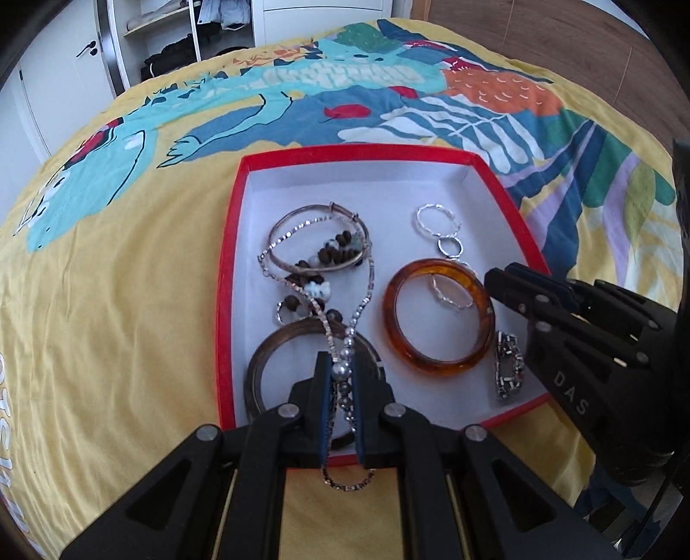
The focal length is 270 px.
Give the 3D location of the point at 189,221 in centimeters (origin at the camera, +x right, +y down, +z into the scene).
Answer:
(-12.6, -5.7, 19.0)

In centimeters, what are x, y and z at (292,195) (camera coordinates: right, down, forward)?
(-4.0, -7.7, 20.2)

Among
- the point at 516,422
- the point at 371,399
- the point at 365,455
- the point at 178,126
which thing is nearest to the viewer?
the point at 365,455

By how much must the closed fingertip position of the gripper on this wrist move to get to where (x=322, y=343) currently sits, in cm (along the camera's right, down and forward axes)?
(-1.1, -0.4, 2.1)

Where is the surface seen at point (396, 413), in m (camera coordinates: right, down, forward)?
(0.017, 0.038, 0.074)

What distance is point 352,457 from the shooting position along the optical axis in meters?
0.100

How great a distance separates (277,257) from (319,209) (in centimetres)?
5.5

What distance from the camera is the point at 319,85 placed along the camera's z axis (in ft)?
1.139

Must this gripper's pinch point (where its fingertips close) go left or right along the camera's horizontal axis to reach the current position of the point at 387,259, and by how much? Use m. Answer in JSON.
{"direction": "right", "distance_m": 0.032}

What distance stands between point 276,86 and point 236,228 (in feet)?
1.197

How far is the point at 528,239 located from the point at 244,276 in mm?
202

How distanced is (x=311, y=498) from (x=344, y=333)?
9.6cm

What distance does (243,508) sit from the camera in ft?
0.123

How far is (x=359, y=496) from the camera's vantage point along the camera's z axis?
106 mm

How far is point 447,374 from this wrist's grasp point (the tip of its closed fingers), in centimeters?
6.5

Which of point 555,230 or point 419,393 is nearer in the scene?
point 419,393

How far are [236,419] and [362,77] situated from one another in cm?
53.4

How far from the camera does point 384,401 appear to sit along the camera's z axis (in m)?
0.082

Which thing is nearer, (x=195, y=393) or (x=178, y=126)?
(x=195, y=393)

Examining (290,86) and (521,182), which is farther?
(290,86)

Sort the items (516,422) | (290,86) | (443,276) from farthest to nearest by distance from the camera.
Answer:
1. (290,86)
2. (443,276)
3. (516,422)

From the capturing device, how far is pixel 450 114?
306 millimetres

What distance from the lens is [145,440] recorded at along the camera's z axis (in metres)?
0.112

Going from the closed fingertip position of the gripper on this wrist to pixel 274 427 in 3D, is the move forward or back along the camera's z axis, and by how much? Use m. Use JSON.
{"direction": "back", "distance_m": 0.064}

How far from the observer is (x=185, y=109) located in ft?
1.079

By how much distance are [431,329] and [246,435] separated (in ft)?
0.410

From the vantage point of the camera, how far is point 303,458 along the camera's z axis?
0.202 feet
